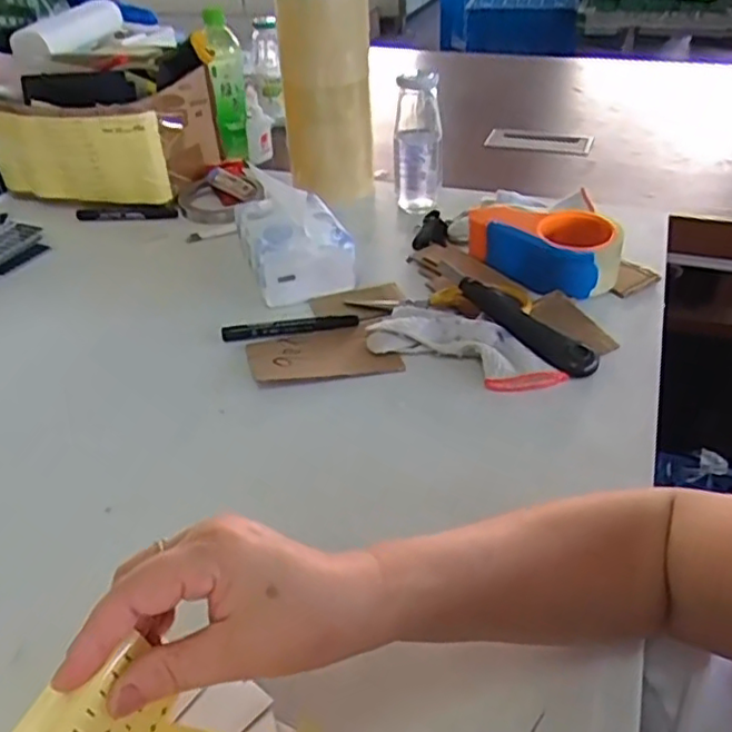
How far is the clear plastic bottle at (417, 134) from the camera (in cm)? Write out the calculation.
Opposite edges: (419, 70), (419, 215)
Physical size ~ 18.0 cm
Apparent size = 215 - 70 = 145 px
Focal length ~ 710 px
Distance = focal length * physical size / apparent size = 710 * 18.0 / 145 = 88.1 cm
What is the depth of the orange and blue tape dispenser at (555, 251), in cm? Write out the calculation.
Opposite edges: (468, 246), (621, 258)
Physical size ~ 16.2 cm
Apparent size = sqrt((621 - 468)**2 + (258 - 246)**2) = 153 px
Distance = focal length * physical size / apparent size = 710 * 16.2 / 153 = 75.2 cm
